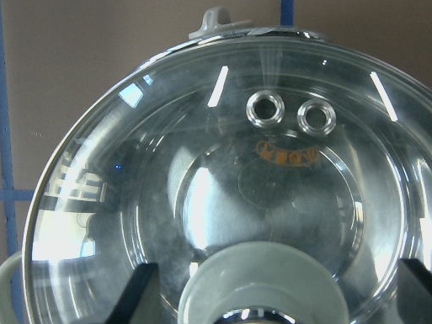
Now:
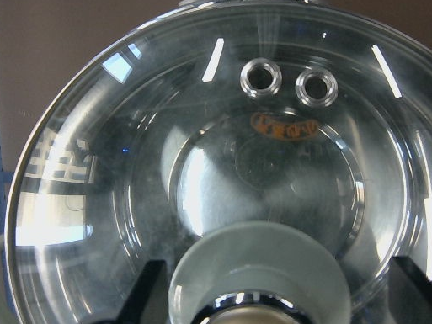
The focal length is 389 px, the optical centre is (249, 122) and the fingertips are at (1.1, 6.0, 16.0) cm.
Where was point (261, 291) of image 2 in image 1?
[265, 307]
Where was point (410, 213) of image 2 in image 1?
[407, 232]
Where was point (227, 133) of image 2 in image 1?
[232, 154]
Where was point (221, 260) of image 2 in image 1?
[228, 278]
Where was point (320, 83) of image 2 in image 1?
[320, 114]
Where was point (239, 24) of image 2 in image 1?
[245, 58]
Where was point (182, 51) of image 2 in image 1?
[191, 81]
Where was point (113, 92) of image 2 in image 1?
[127, 118]
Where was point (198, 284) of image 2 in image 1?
[206, 301]
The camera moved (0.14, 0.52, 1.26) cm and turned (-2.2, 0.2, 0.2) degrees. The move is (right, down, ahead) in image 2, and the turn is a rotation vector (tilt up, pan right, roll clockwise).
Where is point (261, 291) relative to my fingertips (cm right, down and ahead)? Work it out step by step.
Same point in image 1: (265, 307)
Lens distortion: small
Without the rotation = (265, 307) rotated by (2.2, -0.2, -0.2) degrees = (264, 289)
Shift in x = 264 - 261 = 3 px, too small to triangulate
Depth ≈ 12.5 cm
Right of the camera = (x - centre x) × depth / focal length = (261 - 249) × 12.5 / 389 = 0.4 cm
Down from the camera = (y - centre y) × depth / focal length = (291 - 122) × 12.5 / 389 = 5.4 cm
From the fingertips = (right, down, depth) - fingertips = (0.4, 5.4, 12.5) - (1.1, 6.0, 16.0) = (-0.7, -0.6, -3.5) cm
Between the fingers? maybe
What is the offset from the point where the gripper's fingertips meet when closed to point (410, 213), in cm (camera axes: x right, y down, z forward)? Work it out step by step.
Same point in image 1: (407, 232)
Lens distortion: small
Without the rotation = (407, 232) rotated by (2.2, -0.2, -0.2) degrees = (404, 215)
Shift in x = 404 - 410 = -6 px, too small to triangulate
Depth ≈ 23.0 cm
Right of the camera = (x - centre x) × depth / focal length = (410 - 249) × 23.0 / 389 = 9.5 cm
Down from the camera = (y - centre y) × depth / focal length = (213 - 122) × 23.0 / 389 = 5.4 cm
From the fingertips = (right, down, depth) - fingertips = (9.5, 5.4, 23.0) - (1.1, 6.0, 16.0) = (8.4, -0.6, 7.0) cm
Between the fingers? no
